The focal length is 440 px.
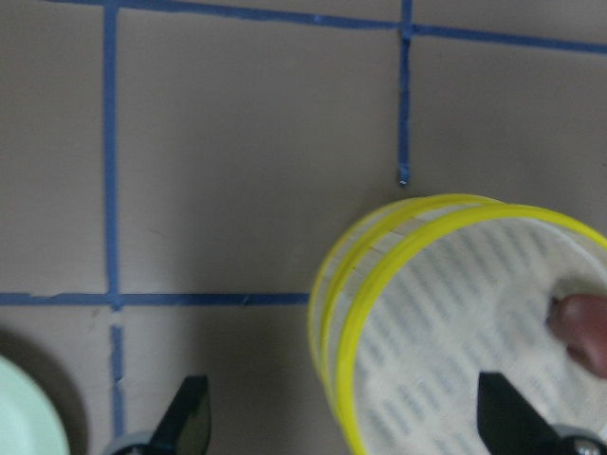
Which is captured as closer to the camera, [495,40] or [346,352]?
[346,352]

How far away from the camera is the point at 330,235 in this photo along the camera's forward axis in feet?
1.26

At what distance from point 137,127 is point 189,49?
0.08m

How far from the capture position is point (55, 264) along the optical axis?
0.35 m

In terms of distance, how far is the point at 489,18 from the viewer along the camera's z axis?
0.40m

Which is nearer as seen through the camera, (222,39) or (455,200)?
(455,200)

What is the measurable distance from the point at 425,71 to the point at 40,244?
35.6 centimetres

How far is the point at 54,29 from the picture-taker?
1.145 ft

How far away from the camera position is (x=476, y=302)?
0.30 metres

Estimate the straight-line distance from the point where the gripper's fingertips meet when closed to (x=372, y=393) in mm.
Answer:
151

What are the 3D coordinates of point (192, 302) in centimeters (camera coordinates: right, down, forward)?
(-9.6, 6.2, 37.0)

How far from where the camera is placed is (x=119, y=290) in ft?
1.19

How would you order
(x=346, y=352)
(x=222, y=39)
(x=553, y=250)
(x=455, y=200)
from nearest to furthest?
(x=346, y=352) → (x=553, y=250) → (x=455, y=200) → (x=222, y=39)

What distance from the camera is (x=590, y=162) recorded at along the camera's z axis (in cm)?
41.6

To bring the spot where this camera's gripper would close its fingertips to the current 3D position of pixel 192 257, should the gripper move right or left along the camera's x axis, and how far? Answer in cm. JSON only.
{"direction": "left", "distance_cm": 10.8}

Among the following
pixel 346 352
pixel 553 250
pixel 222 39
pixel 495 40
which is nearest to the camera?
pixel 346 352

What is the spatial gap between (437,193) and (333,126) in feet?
0.37

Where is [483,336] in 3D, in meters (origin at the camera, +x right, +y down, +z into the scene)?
(0.124, 0.075, 0.308)

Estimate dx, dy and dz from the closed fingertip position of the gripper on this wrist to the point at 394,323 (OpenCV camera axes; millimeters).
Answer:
(47, 6, 136)

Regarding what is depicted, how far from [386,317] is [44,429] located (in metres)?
0.28

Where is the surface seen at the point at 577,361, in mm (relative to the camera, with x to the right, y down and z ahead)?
(193, 94, 312)

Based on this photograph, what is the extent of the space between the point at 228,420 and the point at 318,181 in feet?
0.72

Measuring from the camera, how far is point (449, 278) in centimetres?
29.7

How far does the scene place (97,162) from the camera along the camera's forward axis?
35.7 cm

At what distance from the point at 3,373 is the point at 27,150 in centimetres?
17.6

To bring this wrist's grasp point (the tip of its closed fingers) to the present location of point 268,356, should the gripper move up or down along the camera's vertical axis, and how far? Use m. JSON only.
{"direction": "down", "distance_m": 0.053}

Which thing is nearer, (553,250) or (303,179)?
(553,250)
